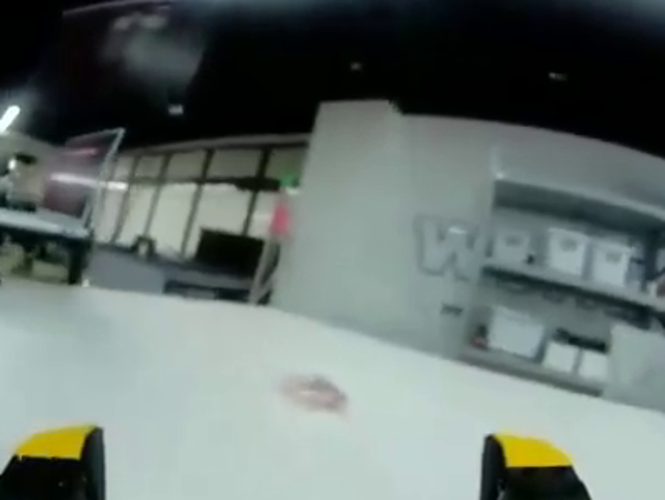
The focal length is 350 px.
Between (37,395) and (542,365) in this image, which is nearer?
(37,395)

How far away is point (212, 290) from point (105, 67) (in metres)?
2.30

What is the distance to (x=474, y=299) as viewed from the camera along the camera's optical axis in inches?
102.15

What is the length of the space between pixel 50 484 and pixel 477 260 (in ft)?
9.38

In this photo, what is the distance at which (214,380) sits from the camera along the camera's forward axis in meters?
0.40

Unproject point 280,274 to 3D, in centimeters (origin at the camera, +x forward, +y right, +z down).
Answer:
(347.8, -51.1, 24.0)

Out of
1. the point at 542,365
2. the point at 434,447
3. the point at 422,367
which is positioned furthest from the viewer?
the point at 542,365

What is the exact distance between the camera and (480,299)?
2.56 metres

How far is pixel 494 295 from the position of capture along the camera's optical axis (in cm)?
252.5

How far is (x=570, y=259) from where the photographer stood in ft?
6.83

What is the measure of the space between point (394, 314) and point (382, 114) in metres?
1.93

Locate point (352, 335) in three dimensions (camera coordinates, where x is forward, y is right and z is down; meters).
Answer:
(1.123, 0.069, 0.277)

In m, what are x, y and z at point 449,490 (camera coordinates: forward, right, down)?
(0.255, 0.116, 0.215)

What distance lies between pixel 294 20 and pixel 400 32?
0.92 m

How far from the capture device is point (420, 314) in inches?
110.31

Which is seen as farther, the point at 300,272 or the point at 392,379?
the point at 300,272

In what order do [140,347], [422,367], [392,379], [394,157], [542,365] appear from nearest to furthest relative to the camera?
[140,347], [392,379], [422,367], [542,365], [394,157]

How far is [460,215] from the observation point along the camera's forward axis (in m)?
2.83

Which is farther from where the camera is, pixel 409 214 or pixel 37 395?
pixel 409 214

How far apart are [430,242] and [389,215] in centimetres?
45.2

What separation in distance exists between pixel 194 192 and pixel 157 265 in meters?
2.55

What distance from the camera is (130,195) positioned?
5068 millimetres

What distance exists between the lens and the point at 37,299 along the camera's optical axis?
454 mm
